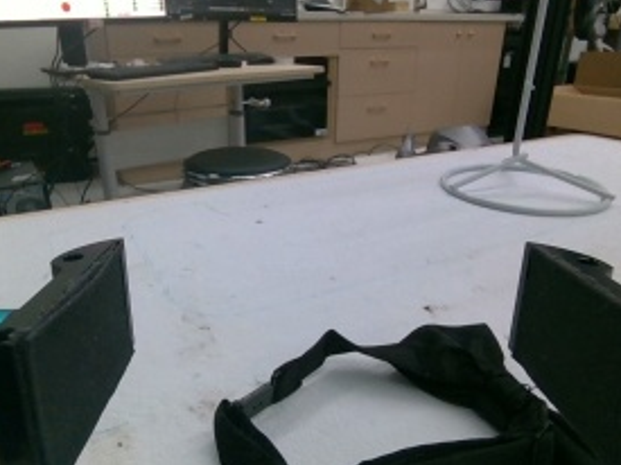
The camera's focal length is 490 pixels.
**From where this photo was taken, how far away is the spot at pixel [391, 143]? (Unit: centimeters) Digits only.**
333.6

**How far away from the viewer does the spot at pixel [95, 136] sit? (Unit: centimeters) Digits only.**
169.7

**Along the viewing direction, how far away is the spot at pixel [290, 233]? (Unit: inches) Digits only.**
13.8

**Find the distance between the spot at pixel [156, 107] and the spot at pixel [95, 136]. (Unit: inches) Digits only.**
27.3

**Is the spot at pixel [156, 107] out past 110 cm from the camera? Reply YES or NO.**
YES.

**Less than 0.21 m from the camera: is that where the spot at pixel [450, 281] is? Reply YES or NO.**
NO.

